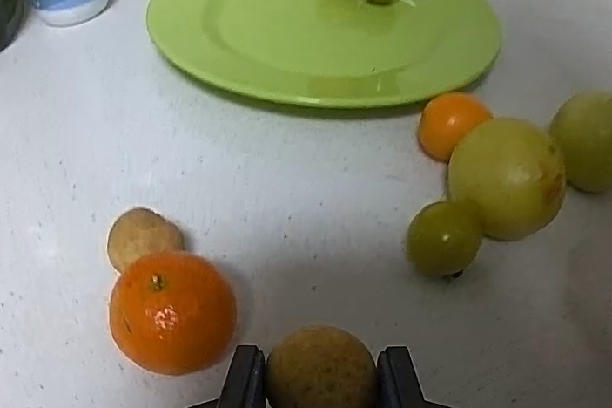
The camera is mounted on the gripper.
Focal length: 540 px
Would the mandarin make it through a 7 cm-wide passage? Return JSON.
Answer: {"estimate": true}
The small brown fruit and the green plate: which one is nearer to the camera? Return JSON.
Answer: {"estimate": "small brown fruit"}
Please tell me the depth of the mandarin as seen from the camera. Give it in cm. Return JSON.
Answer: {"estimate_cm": 15.6}
